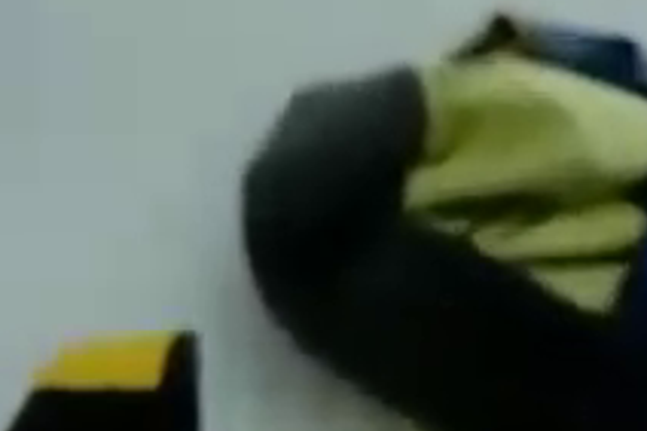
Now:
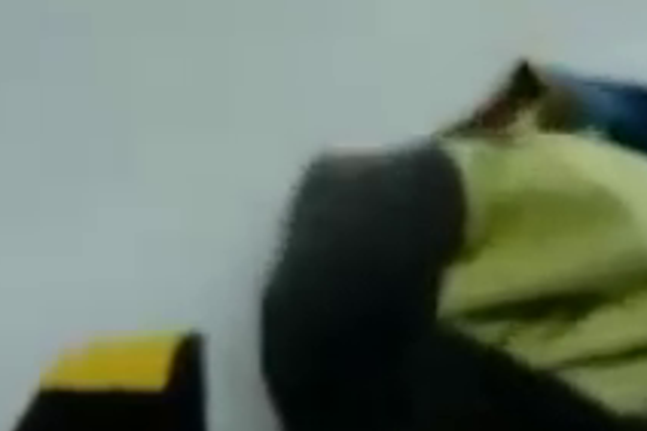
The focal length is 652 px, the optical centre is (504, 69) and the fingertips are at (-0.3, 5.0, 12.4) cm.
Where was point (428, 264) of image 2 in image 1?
[395, 165]
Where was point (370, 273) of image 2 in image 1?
[343, 170]
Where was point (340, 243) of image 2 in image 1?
[316, 136]
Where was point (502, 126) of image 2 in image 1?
[470, 59]
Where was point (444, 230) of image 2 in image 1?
[408, 134]
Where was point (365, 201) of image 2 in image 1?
[339, 113]
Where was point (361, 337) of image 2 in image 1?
[334, 228]
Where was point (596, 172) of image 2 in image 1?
[551, 91]
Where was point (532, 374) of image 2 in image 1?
[492, 267]
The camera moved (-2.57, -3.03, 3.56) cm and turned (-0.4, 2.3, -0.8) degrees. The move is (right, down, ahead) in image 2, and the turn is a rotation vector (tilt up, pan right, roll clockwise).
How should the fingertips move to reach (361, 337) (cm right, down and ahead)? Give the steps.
Same point in image 1: (334, 228)
Lens distortion: too large to triangulate
Depth ~ 16.6 cm
Right of the camera ~ -3.9 cm
Down from the camera ~ 7.4 cm
Offset = (right, down, depth) - fingertips = (-3.9, 7.4, 16.6) - (-0.3, 5.0, 12.4) = (-3.6, 2.4, 4.2) cm
If I closed now, would that point be between the fingertips? no
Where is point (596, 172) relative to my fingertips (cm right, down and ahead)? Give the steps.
Same point in image 1: (551, 91)
Lens distortion: small
Corrected for the turn = (551, 91) rotated by (0.4, -2.3, 0.8) degrees = (524, 87)
Shift in y = 87 - 172 = -85 px
Pixels from centre = 87 - 69 = 18 px
Depth = (focal length * move down - pixels from centre * move ahead) / shift = (652 * (-3.03) - 18 * 3.56) / (-85) = (-1975.56 - 64.08) / (-85) = -2039.64 / (-85) = 24.0 cm
Right of the camera = (x - centre x) * depth / focal length = (596 - 504) * 24.0 / 652 = 3.4 cm
Down from the camera = (y - centre y) * depth / focal length = (172 - 69) * 24.0 / 652 = 3.8 cm
Offset = (right, down, depth) - fingertips = (3.4, 3.8, 24.0) - (-0.3, 5.0, 12.4) = (3.7, -1.2, 11.6) cm
If I closed now, would that point be between the fingertips? no
